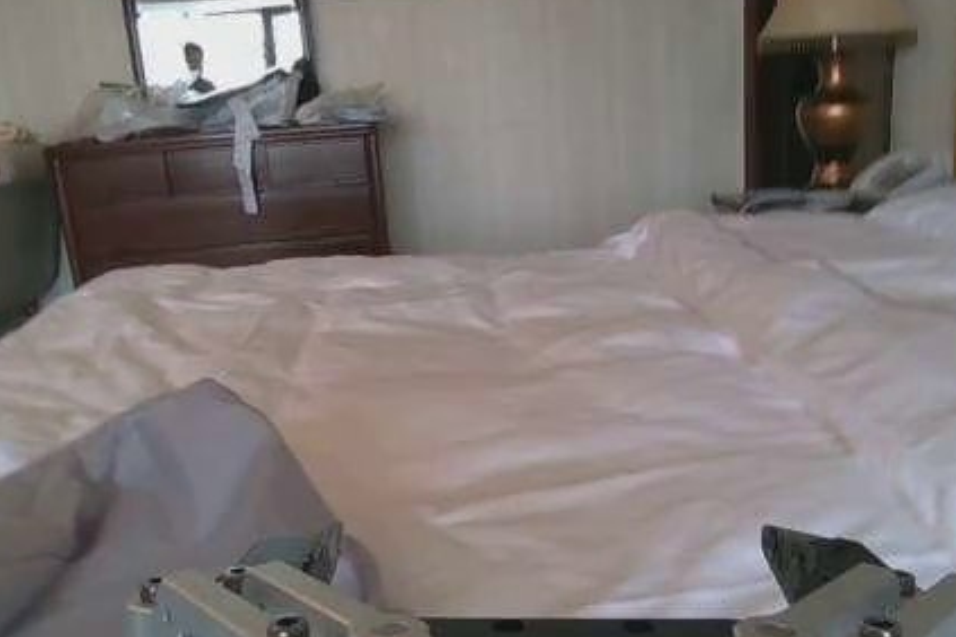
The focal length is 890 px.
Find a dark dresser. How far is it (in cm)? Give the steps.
Location: (145, 197)
Edge pixels: (62, 213), (380, 185)
Size in pixels = √((380 - 62)² + (213 - 185)²) = 319 px
Actual size ≈ 114.6 cm
Distance = focal length · actual size / size in pixels = 890 · 114.6 / 319 = 319.7 cm
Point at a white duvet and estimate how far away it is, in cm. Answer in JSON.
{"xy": [557, 432], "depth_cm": 83.8}
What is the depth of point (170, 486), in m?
0.561
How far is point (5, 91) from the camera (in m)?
3.490
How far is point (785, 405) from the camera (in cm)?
86.1
